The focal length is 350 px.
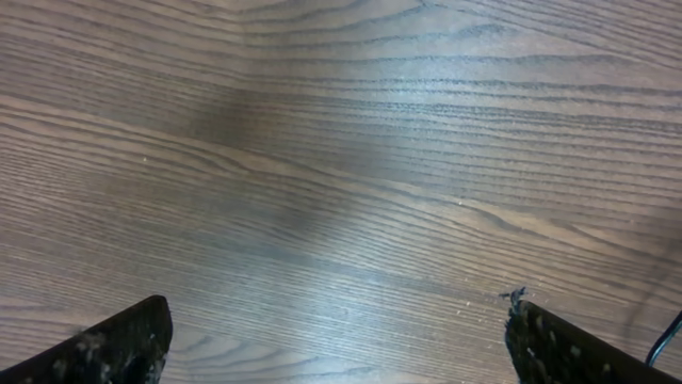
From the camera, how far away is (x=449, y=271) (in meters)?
0.277

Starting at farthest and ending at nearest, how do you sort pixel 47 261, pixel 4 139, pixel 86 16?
pixel 47 261, pixel 4 139, pixel 86 16

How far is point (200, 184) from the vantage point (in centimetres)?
25.5

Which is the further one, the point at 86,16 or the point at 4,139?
the point at 4,139

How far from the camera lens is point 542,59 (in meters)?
0.234

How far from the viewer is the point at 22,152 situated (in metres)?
0.246

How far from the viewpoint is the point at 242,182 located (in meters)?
0.255

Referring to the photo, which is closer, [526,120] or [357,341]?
[526,120]

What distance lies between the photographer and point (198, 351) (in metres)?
0.296

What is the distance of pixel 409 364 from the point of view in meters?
0.302

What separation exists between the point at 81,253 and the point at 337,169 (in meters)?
0.212

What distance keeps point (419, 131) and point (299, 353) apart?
0.210 metres

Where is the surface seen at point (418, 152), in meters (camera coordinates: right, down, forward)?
(0.054, -0.030, 0.250)

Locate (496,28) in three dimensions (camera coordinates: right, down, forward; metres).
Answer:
(0.102, -0.110, 0.228)

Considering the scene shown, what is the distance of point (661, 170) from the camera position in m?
0.256

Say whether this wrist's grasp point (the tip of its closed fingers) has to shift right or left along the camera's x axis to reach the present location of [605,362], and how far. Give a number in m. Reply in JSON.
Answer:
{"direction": "right", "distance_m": 0.048}

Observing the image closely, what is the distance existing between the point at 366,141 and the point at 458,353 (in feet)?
0.662

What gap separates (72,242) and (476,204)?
12.32 inches

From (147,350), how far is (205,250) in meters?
0.194

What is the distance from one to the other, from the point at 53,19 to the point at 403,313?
325mm

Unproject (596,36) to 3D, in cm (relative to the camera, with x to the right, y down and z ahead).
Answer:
(17.1, -10.5, 23.1)

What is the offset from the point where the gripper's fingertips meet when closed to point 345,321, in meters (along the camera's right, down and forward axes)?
(0.003, 0.074, 0.194)

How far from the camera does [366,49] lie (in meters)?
0.231

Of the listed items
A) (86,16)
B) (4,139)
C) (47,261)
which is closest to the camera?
(86,16)

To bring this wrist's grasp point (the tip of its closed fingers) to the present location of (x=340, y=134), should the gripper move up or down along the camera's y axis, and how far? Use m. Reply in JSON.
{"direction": "up", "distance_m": 0.075}

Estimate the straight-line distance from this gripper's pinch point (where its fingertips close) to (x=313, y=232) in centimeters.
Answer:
17.2

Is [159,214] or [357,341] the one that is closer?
[159,214]
